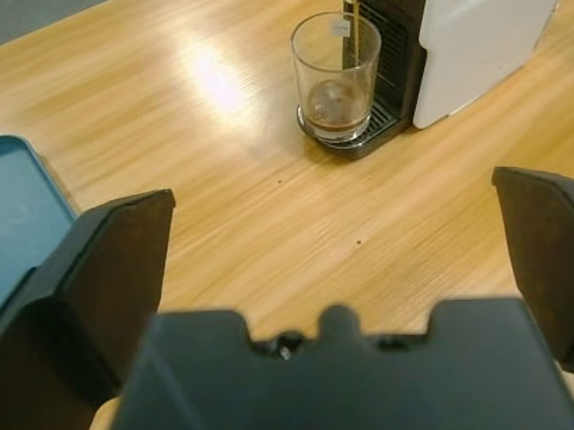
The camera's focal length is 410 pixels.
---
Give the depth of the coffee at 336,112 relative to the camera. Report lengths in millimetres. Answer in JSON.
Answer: {"value_mm": 350}
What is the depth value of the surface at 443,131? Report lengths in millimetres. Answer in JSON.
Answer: {"value_mm": 408}
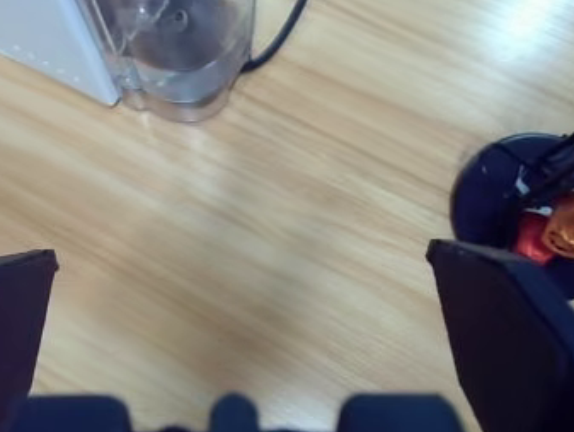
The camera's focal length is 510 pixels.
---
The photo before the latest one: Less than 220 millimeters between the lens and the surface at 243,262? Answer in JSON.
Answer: {"value": false}
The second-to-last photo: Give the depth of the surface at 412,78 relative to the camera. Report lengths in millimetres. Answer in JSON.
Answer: {"value_mm": 352}
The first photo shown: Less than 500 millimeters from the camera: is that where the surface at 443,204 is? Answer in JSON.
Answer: {"value": true}
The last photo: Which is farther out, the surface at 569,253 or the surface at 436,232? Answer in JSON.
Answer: {"value": "surface at 436,232"}
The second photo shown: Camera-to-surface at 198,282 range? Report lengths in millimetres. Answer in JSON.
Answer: {"value_mm": 319}
